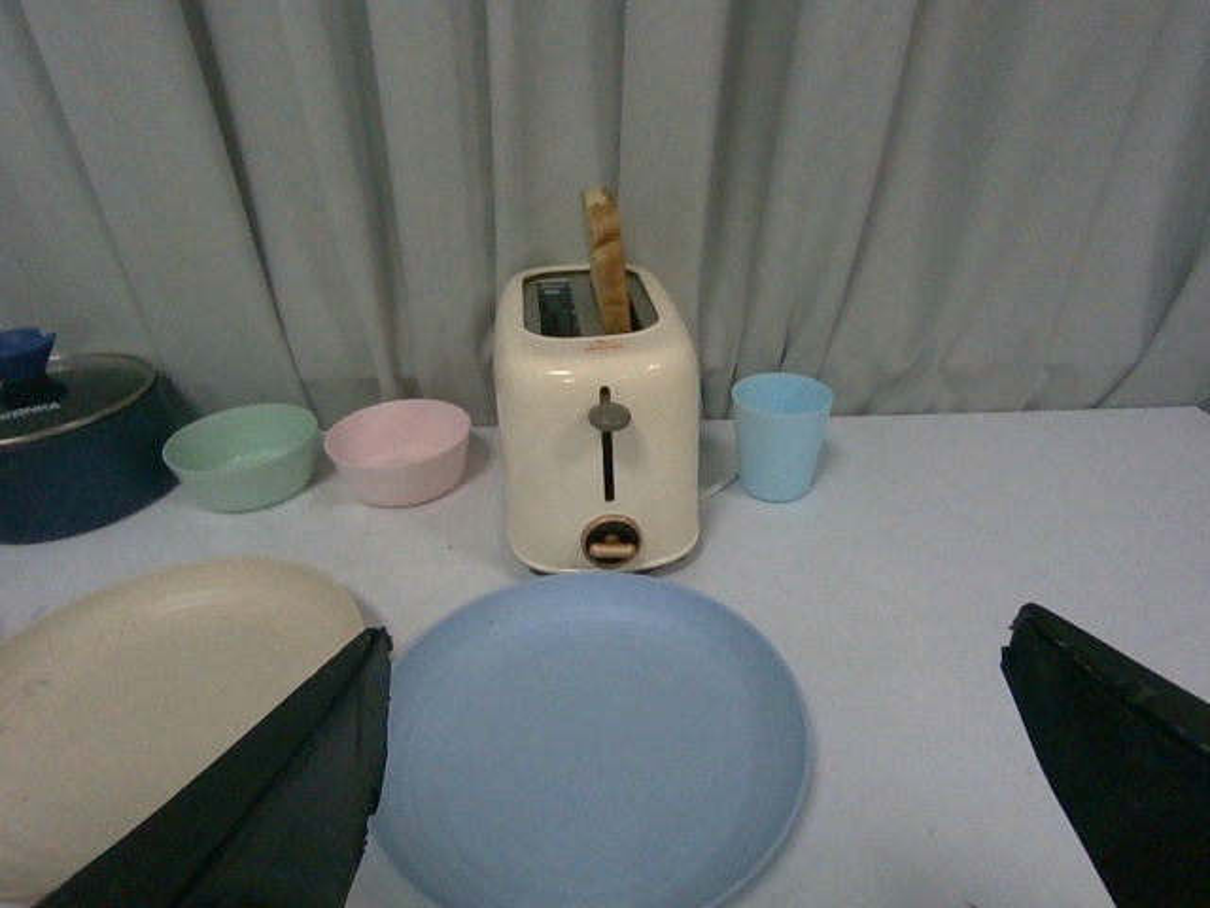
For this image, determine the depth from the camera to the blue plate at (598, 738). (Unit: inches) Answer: 15.5
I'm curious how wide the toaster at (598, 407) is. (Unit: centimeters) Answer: 12.5
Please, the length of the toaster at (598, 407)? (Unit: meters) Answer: 0.188
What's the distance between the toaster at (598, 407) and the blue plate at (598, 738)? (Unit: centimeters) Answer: 18.0
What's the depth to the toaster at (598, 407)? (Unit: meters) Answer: 0.432
